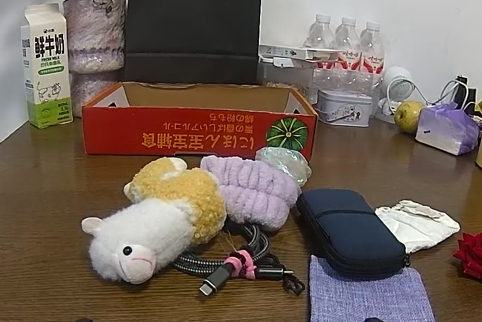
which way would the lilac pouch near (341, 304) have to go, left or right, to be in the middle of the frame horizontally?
left
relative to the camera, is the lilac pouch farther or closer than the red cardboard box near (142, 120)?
closer
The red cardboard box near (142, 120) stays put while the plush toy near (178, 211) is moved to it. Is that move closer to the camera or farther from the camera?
farther
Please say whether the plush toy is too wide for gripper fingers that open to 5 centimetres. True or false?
true
